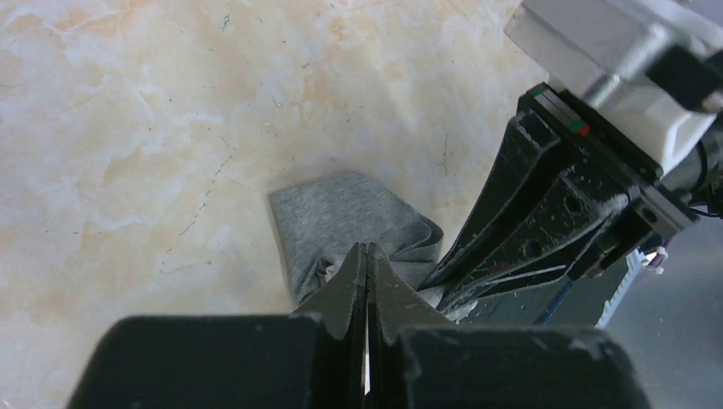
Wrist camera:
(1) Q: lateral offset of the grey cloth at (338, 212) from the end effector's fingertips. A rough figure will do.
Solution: Left 2 centimetres.
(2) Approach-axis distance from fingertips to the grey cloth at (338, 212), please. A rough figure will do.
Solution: 6 centimetres.
